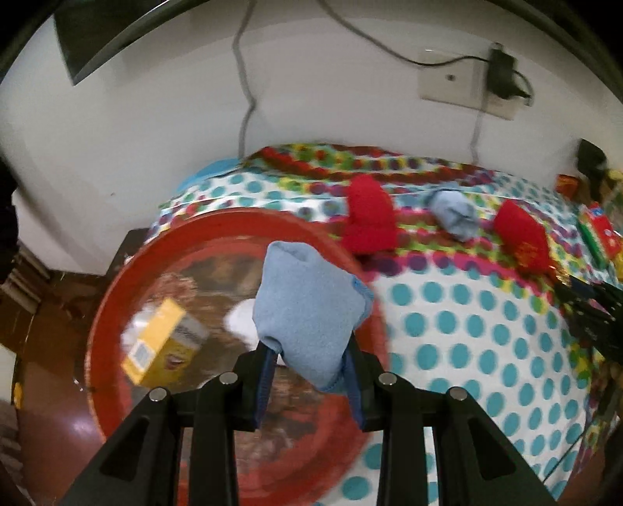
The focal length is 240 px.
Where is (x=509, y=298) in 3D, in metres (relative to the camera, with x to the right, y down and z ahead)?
(0.227, 0.034, 0.196)

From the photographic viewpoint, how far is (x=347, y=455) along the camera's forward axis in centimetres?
12.2

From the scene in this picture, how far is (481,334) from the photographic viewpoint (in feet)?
0.602

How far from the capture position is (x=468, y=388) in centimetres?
15.9

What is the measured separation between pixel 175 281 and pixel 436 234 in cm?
32.6

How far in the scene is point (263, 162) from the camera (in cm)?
34.6

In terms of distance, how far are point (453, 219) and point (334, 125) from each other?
226mm

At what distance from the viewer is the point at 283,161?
0.346 meters

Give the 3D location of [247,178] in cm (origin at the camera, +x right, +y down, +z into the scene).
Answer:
(-8.8, -13.3, 32.7)

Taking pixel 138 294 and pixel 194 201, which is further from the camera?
pixel 194 201

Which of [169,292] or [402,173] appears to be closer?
[169,292]

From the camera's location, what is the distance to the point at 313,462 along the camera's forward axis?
0.146 meters

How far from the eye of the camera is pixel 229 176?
33.1 cm

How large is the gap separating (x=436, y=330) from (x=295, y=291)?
0.165m

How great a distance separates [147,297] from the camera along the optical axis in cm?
26.0

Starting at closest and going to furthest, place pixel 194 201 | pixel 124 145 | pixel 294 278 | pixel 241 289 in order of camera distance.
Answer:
pixel 294 278 < pixel 241 289 < pixel 194 201 < pixel 124 145

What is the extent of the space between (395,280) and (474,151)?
11.53 inches

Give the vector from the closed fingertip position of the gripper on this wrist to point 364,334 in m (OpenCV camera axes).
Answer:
(0.046, 0.018, 0.052)

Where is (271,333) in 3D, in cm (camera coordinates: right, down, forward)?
(-1.5, 2.7, 9.6)

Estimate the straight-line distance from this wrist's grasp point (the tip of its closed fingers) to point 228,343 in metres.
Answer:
0.122

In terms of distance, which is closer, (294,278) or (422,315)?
(294,278)

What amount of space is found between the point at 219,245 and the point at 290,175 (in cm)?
15.1

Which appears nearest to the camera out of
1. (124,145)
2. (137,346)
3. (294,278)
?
(294,278)

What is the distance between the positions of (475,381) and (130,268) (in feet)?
1.332

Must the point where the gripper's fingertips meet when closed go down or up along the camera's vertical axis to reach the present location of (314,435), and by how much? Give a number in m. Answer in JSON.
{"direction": "down", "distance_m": 0.102}

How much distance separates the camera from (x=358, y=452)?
0.122 metres

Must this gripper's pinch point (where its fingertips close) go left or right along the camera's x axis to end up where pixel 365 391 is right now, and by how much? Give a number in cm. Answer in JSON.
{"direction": "right", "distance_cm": 2.0}
